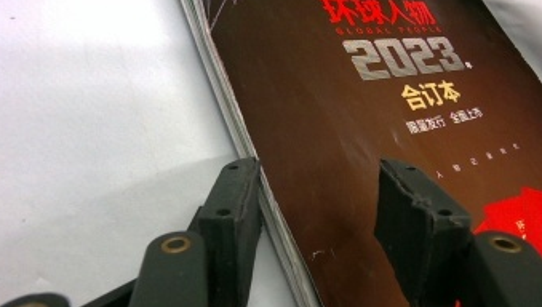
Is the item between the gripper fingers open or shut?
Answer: shut
Camera-wise, pixel 464,143 or pixel 207,83, which is closer?
Answer: Pixel 207,83
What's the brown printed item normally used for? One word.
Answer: reading
what is distance between pixel 144,267 and the magazine near 400,114
In millimeters, please.
Answer: 150 mm
How far into the scene is the magazine near 400,114, counting from the camera, in millimeters?
Answer: 176 mm
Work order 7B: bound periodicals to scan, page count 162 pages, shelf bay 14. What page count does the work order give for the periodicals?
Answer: The work order gives a page count of 162 pages.
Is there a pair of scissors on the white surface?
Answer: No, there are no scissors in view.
Estimate the distance between the camera and pixel 416,127. In millimeters, please.
Answer: 176 mm
